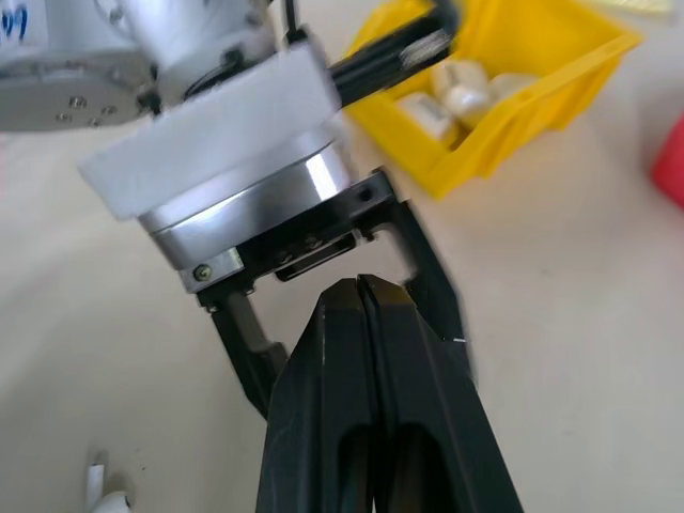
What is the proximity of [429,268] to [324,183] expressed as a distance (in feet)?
0.155

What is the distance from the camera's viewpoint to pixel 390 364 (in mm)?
63

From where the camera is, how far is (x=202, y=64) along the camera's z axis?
0.431ft

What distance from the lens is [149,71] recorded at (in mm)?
154

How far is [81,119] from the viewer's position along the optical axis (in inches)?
7.07

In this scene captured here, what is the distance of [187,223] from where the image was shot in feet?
0.363

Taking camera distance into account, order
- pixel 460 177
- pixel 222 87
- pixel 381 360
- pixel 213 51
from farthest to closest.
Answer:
1. pixel 460 177
2. pixel 213 51
3. pixel 222 87
4. pixel 381 360

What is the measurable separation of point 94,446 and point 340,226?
6.99 inches

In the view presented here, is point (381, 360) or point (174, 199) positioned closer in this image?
point (381, 360)

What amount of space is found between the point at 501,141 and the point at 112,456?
0.902 ft

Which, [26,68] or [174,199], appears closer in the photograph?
[174,199]

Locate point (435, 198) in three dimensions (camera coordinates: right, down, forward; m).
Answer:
(0.066, -0.038, 0.281)

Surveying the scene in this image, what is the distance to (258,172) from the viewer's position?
0.106 meters

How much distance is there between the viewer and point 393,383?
0.061 metres

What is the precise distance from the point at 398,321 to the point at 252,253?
0.231 feet

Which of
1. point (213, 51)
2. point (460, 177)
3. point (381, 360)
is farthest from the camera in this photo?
point (460, 177)

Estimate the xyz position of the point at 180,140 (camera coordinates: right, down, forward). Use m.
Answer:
(-0.036, -0.027, 0.098)

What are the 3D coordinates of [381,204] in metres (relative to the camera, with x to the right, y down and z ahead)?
(0.014, -0.017, 0.138)

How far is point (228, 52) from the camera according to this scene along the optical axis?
5.14 inches

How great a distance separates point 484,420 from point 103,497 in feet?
0.695

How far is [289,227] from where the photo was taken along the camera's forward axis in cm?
13.1

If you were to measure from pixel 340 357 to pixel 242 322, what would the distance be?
81 millimetres

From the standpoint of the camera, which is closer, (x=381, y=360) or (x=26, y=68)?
(x=381, y=360)
